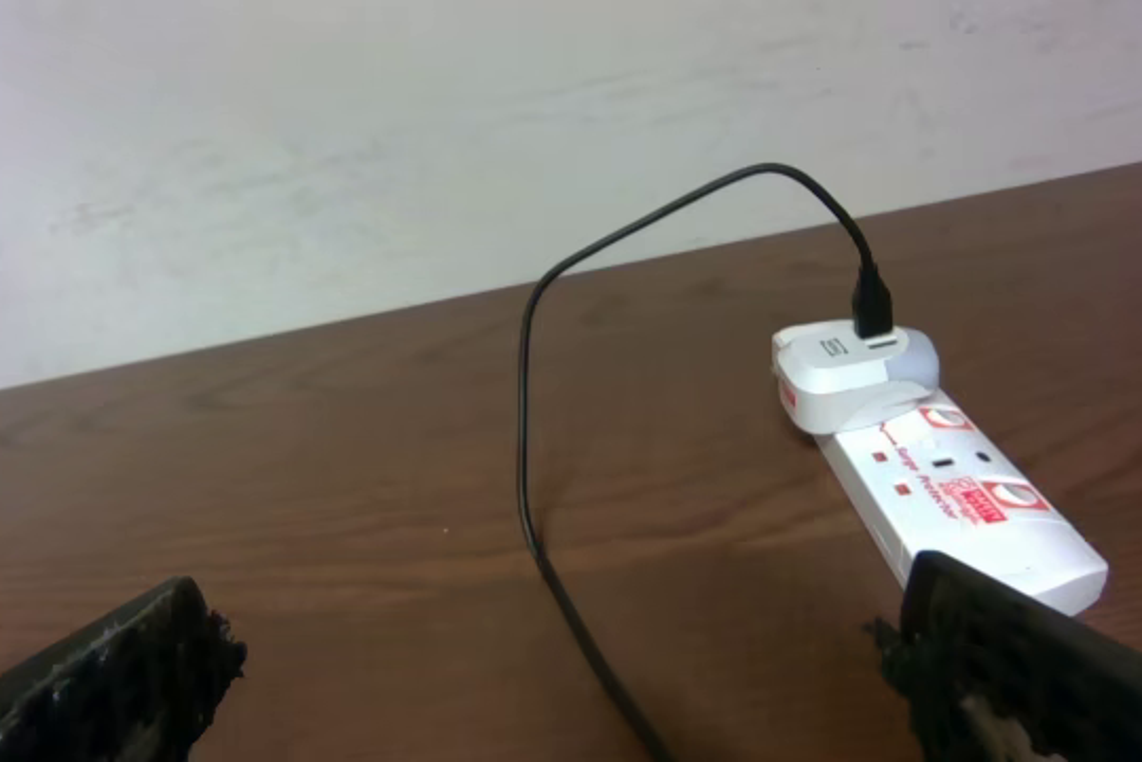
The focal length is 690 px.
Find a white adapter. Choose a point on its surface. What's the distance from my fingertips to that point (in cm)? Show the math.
Where the fingertips would meet: pixel (535, 630), depth ≈ 9.5 cm
White adapter: pixel (855, 379), depth ≈ 31.5 cm
Forward = object depth − fingertip depth = 31.5 − 9.5 = 22.0 cm
Right of the fingertips ≈ 14.7 cm
Down from the fingertips ≈ -3.4 cm
Total distance = √(forward² + right² + down²) = √(22.0² + 14.7² + (-3.4)²) = 26.7 cm
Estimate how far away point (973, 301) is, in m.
0.433
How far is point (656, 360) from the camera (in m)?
0.456
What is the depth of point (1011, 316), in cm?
41.1
